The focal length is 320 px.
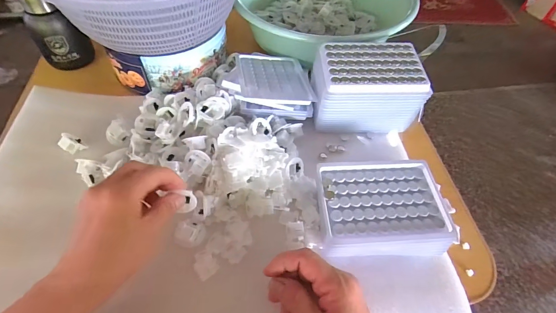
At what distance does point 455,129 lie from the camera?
176.1cm

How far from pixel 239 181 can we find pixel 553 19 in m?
2.652

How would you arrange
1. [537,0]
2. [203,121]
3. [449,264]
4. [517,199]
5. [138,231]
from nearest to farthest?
[138,231], [449,264], [203,121], [517,199], [537,0]

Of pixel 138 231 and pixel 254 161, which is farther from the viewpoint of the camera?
pixel 254 161

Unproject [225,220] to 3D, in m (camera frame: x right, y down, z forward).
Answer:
(-0.060, 0.072, 0.358)

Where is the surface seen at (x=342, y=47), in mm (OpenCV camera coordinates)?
(84, -142, 411)

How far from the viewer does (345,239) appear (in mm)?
317

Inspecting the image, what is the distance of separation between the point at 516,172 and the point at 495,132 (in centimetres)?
31.6

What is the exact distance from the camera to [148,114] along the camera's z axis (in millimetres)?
430

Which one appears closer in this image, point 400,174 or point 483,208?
point 400,174

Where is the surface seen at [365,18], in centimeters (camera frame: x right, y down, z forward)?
(16.4, -26.0, 59.7)

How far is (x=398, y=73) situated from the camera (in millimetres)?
385

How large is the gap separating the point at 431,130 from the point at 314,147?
1272 mm

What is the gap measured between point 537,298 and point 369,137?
3.490 ft

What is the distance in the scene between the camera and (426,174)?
1.185ft

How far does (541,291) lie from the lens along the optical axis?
1053 millimetres

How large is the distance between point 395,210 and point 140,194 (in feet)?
0.824

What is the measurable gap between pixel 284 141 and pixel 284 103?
50 millimetres

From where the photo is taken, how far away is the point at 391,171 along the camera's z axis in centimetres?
36.5

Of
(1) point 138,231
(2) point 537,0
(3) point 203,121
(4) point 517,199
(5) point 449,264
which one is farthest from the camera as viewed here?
(2) point 537,0

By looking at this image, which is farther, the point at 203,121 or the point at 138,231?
the point at 203,121

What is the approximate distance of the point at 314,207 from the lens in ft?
1.191

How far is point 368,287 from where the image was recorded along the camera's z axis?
32.4 centimetres
